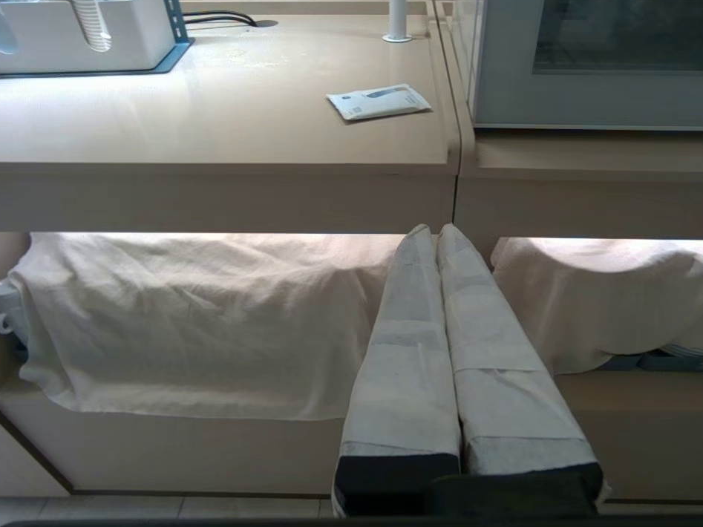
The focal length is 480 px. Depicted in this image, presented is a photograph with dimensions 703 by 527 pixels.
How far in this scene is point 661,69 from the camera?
515 mm

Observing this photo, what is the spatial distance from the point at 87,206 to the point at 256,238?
339 mm

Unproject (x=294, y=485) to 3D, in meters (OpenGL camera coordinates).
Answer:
(-0.127, -0.498, -1.088)

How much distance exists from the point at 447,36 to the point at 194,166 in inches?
21.36

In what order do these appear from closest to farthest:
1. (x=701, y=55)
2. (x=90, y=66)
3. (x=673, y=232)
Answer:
(x=701, y=55) < (x=673, y=232) < (x=90, y=66)

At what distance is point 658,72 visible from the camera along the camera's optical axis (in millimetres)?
518

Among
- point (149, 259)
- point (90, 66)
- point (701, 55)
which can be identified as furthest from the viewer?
point (149, 259)

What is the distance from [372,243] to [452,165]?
0.35 metres

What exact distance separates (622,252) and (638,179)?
306mm

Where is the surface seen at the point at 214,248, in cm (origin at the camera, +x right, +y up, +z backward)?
(-25.1, 2.8, -92.0)

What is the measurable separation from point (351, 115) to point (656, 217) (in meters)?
0.40

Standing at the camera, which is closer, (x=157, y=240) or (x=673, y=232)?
(x=673, y=232)

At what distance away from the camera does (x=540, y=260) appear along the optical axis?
31.88 inches

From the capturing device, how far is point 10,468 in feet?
3.61

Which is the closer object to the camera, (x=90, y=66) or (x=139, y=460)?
(x=90, y=66)

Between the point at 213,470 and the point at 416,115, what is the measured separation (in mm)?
865

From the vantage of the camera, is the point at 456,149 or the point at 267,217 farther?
the point at 267,217

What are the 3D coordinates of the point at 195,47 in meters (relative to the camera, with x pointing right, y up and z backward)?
(-0.285, 0.399, -0.921)

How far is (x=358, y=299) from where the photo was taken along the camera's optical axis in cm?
83.8

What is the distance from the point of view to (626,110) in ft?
1.79

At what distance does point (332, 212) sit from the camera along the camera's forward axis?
0.60m

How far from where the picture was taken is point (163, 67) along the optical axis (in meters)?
0.83

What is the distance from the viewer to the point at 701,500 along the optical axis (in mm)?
1027
